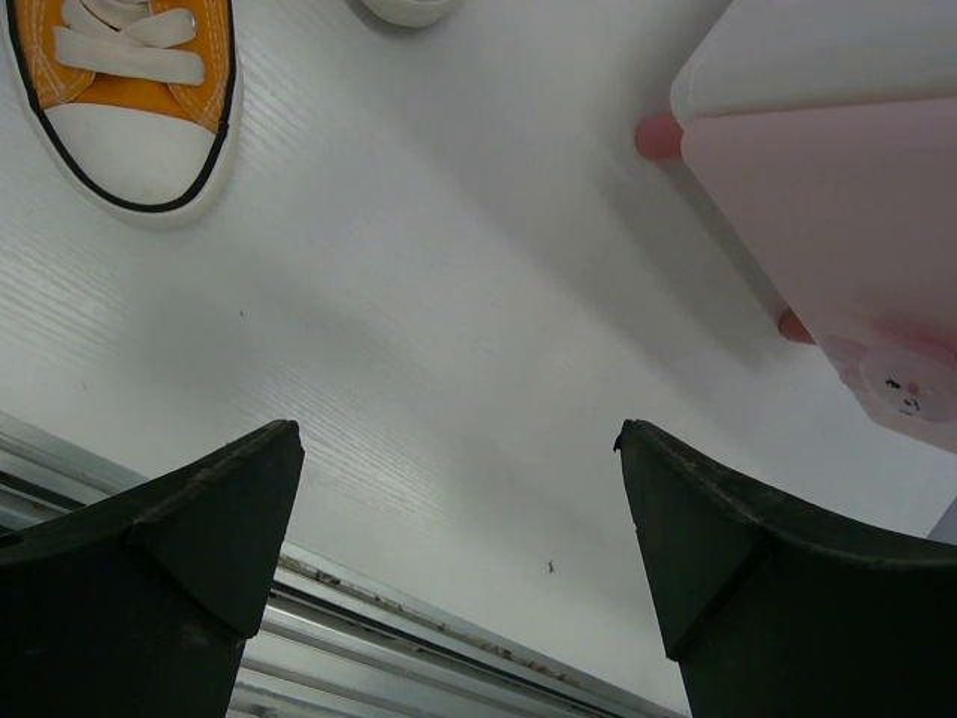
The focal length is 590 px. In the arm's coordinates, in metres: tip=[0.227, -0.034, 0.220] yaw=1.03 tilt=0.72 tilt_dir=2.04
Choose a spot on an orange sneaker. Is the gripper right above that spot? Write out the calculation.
Orange sneaker: at (127, 90)
Going straight down, the gripper lands at: (315, 296)
Offset right in the image ≈ -0.075 m
Offset up in the image ≈ 0.100 m
Image right, in the arm's axes = (cos(yaw), sin(yaw)) = (cos(1.03), sin(1.03)) = (0.515, 0.857)
Image up, in the arm's axes = (-sin(yaw), cos(yaw)) = (-0.857, 0.515)
Move = offset right × image right + offset up × image up = -0.075 × (0.515, 0.857) + 0.100 × (-0.857, 0.515) = (-0.124, -0.013) m
Target = tip + move = (0.227, -0.034) + (-0.124, -0.013) = (0.103, -0.047) m
Length of the move = √((-0.124)² + (-0.013)²) = 0.125 m
Lined up (within 0.02 m)? 0.125 ≥ 0.02, so no
